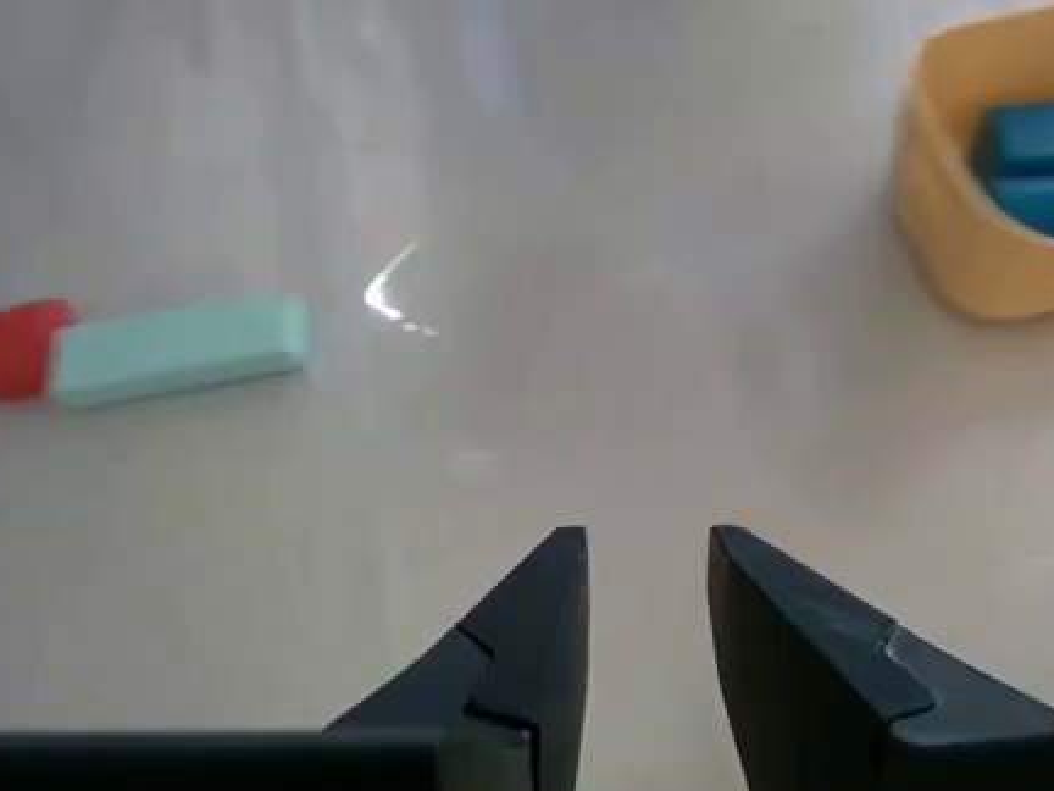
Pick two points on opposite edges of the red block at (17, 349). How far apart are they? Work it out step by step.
Real span ≈ 3.7 cm
Opposite edges: (13, 304), (22, 399)
Apparent span = sqrt((22 - 13)^2 + (399 - 304)^2) = 95 px
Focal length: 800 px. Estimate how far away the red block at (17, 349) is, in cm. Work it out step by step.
Depth = focal length * real span / apparent span = 800 * 3.7 / 95 = 31.2 cm
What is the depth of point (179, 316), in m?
0.300
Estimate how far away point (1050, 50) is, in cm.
29.8
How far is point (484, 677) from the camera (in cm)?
6.5
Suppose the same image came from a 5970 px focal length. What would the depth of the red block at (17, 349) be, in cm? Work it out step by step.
Depth = focal length * real span / apparent span = 5970 * 3.7 / 95 = 232.5 cm
